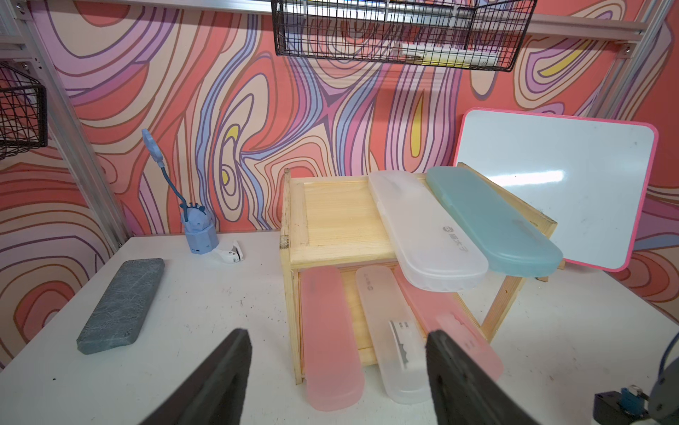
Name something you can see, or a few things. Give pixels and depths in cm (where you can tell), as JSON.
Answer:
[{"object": "pink case", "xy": [331, 316], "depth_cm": 38.0}, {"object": "wooden shelf", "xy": [338, 217], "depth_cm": 29.6}, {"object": "frosted clear pencil case", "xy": [423, 236]}]

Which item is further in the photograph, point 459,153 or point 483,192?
point 459,153

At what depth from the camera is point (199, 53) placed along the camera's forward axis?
0.47 meters

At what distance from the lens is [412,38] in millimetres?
499

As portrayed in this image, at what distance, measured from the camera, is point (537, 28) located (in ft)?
1.59

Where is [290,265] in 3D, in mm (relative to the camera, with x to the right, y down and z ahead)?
(-49, 51, 226)

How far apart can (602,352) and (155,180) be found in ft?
3.07

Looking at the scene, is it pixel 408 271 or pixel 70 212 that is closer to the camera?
pixel 408 271

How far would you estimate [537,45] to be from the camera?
0.53 m

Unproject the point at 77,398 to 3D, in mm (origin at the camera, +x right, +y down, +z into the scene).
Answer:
(-347, 234, 312)

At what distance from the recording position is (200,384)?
67 millimetres

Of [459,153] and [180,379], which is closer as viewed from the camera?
[180,379]

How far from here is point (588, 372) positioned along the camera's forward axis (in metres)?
0.36

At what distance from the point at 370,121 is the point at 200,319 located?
51.7cm

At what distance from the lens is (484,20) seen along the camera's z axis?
1.492 ft

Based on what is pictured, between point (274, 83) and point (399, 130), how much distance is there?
12.02 inches

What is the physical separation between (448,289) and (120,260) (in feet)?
2.16

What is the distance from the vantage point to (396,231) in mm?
242
